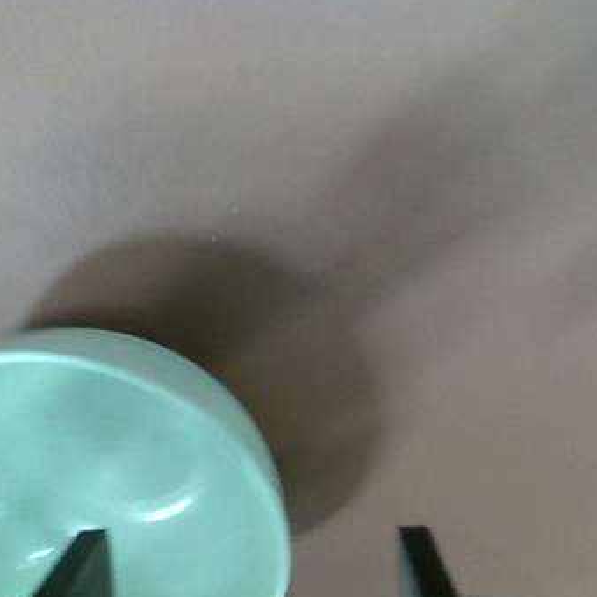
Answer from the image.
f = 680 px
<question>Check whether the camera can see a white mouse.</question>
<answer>No.</answer>
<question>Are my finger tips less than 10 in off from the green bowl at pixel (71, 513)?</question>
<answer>Yes.</answer>
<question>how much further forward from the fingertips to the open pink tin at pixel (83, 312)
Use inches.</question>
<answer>Can't see any open pink tin.</answer>
